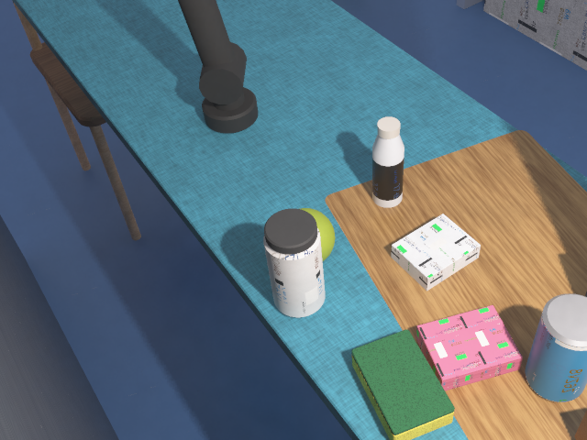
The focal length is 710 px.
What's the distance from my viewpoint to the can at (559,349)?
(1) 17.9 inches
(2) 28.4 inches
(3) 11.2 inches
(2) 28.4 inches

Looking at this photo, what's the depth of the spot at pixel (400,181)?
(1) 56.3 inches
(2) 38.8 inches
(2) 38.8 inches

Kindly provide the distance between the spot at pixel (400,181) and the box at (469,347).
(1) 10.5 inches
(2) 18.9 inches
(1) 10.5 inches

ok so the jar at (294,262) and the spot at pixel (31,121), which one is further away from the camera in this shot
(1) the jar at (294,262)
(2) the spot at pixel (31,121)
(2) the spot at pixel (31,121)

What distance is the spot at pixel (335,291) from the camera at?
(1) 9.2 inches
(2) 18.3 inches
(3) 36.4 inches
(3) 36.4 inches

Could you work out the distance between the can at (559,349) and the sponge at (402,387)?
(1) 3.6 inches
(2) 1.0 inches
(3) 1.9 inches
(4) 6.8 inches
(4) 6.8 inches

